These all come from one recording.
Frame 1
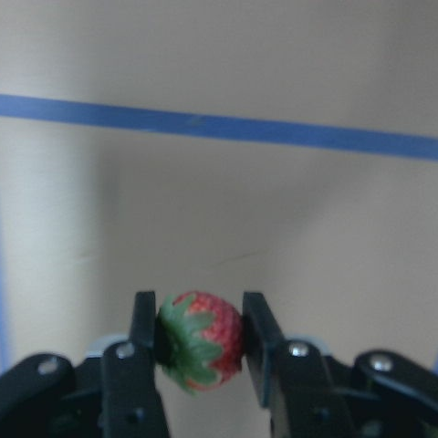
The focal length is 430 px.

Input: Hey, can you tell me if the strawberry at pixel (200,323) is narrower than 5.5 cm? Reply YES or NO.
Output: YES
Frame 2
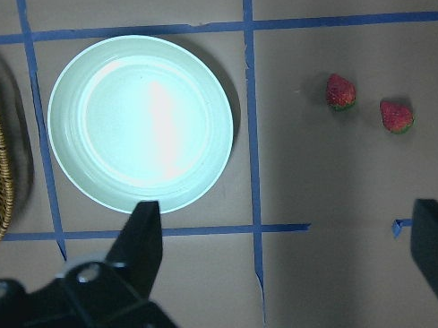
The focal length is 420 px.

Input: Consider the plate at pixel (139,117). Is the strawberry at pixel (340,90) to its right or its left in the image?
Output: right
